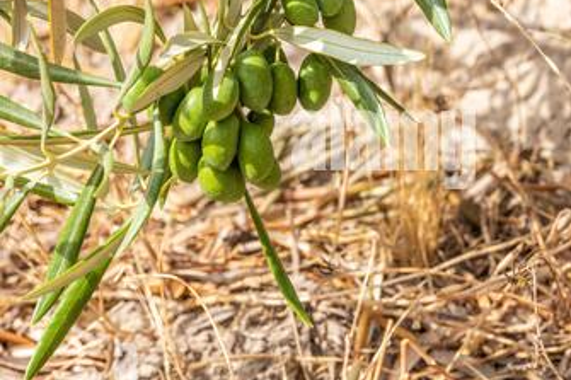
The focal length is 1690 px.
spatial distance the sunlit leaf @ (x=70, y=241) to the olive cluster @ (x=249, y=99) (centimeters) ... 10.5
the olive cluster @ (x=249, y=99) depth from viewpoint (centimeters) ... 62.3
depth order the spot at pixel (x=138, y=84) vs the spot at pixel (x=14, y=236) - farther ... spot at pixel (x=14, y=236)
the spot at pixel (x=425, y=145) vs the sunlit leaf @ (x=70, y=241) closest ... sunlit leaf @ (x=70, y=241)
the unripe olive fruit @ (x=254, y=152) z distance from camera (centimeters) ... 62.9
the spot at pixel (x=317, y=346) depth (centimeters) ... 89.9
